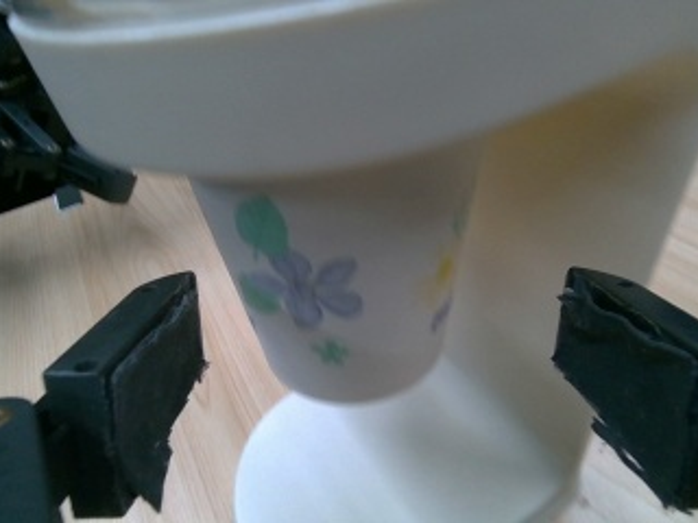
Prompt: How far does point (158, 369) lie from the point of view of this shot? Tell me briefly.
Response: Close to 7.5 cm.

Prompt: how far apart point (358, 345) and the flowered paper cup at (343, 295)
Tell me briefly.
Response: Approximately 1.6 cm.

